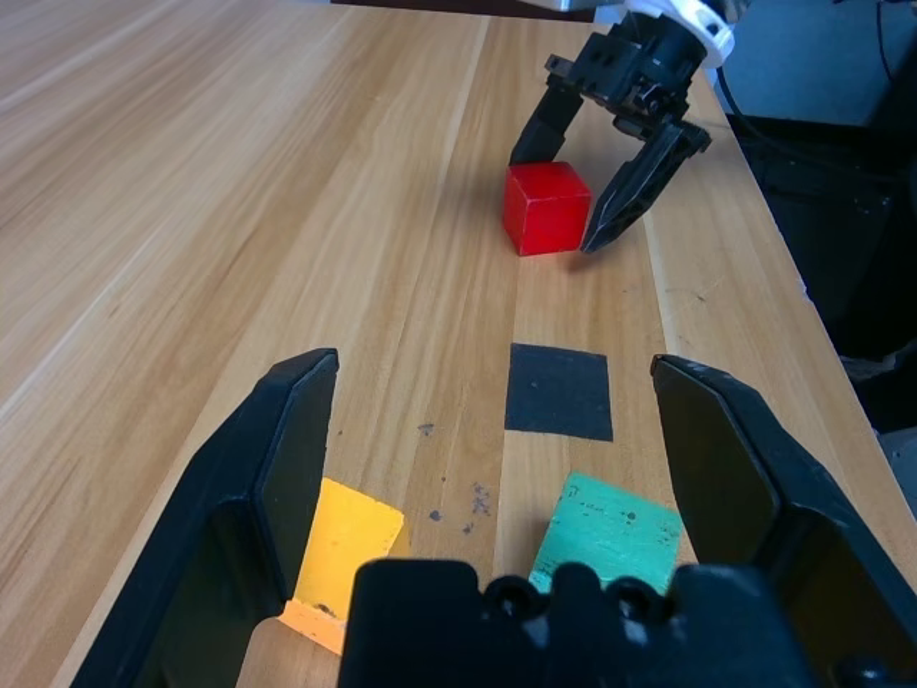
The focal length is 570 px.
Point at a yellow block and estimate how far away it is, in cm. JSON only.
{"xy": [358, 529], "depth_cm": 18.7}
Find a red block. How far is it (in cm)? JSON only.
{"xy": [546, 199], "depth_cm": 33.4}
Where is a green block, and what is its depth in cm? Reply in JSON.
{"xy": [606, 529], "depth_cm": 19.0}
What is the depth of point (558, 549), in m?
0.18
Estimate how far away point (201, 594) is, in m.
0.07
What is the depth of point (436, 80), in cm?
53.9
